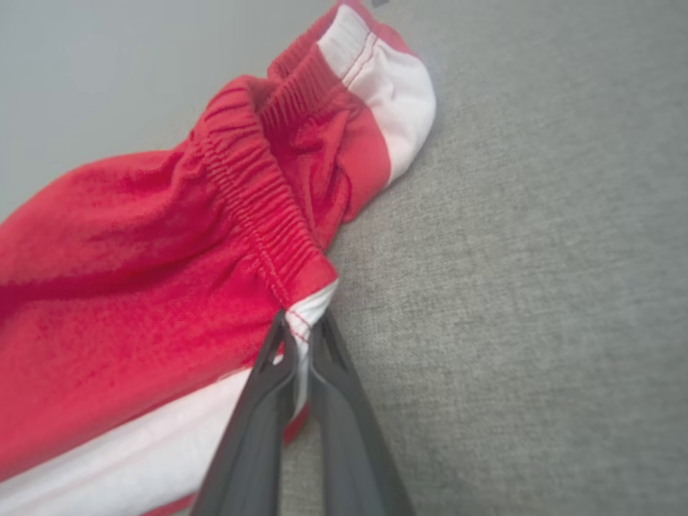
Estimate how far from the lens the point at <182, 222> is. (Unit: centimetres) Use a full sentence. Along the camera's viewing axis, the point at <182, 222> is 10.0 centimetres out.
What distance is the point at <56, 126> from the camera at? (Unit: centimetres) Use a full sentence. The point at <56, 126> lies at roughly 53.7 centimetres from the camera.
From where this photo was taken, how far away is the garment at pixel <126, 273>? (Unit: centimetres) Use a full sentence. The range from the camera to the garment at pixel <126, 273> is 9.9 centimetres.
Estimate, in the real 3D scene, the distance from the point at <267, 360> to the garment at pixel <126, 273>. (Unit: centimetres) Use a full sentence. Taking depth into account, the point at <267, 360> and the garment at pixel <126, 273> are 5.5 centimetres apart.
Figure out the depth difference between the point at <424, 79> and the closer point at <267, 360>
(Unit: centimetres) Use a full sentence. The point at <424, 79> is more remote from the camera than the point at <267, 360> by 5.2 centimetres.
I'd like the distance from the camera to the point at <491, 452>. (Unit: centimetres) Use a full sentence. The picture puts the point at <491, 452> at a depth of 7.6 centimetres.
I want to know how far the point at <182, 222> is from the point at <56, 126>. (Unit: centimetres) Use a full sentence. The point at <56, 126> lies at a distance from the point at <182, 222> of about 64.4 centimetres.
